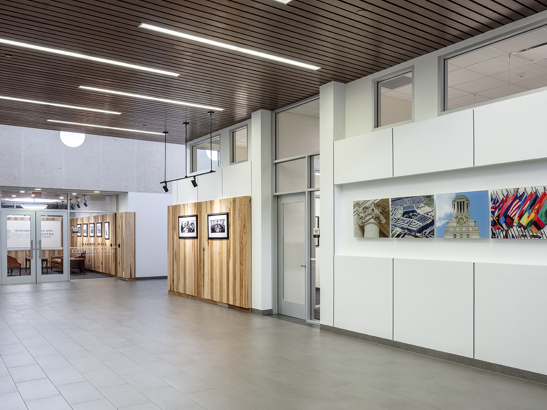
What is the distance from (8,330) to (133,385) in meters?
3.78

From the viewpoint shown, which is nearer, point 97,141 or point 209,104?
point 209,104

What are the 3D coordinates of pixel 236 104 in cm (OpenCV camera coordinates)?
(-68, -181, 880)

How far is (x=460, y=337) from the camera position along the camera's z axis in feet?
18.4

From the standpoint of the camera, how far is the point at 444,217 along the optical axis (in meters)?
5.98

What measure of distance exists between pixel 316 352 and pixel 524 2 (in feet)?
14.8

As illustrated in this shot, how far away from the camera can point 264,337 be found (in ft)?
22.9

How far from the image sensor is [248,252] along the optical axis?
932 cm

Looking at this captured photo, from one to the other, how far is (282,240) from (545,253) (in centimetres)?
479

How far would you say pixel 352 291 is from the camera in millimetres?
7072

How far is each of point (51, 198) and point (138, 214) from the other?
8.86ft

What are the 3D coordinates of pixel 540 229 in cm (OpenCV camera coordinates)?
(270, 25, 503)

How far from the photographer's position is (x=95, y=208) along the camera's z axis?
15.8m

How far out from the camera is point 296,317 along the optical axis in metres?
8.62

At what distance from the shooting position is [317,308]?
8.84 meters

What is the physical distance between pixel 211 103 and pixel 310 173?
2179 millimetres

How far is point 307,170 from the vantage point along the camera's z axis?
8.41 meters

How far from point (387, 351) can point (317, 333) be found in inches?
53.0

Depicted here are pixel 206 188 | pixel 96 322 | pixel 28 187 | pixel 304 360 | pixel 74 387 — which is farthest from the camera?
pixel 28 187

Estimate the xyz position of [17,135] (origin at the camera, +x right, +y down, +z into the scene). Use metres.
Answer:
(-7.27, -1.98, 13.65)

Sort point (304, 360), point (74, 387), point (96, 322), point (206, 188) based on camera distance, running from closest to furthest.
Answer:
1. point (74, 387)
2. point (304, 360)
3. point (96, 322)
4. point (206, 188)

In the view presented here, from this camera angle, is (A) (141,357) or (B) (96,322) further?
(B) (96,322)

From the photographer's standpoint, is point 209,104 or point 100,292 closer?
point 209,104
